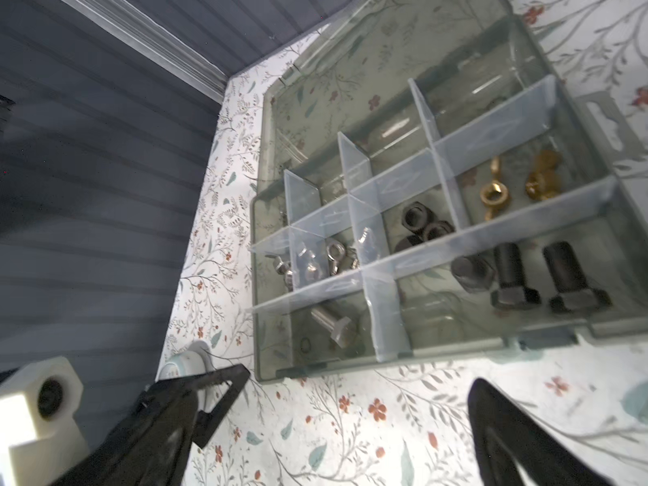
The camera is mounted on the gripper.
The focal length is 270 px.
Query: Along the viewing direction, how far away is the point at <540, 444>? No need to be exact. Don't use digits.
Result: six centimetres
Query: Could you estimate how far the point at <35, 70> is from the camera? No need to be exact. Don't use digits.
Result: forty-five centimetres
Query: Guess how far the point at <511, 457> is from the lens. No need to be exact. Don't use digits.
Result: seven centimetres
